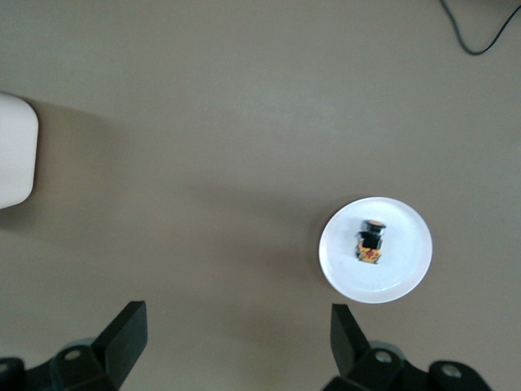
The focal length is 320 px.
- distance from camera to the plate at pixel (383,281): 21.8 inches.
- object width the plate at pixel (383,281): 7.4 inches.
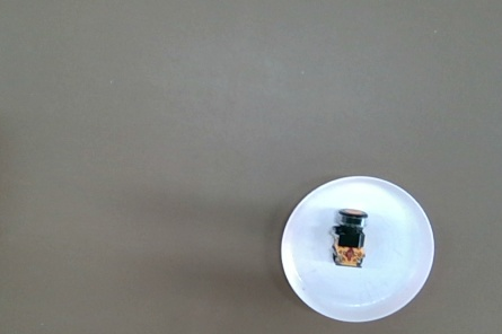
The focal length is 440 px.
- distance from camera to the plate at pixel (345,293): 22.3 inches.
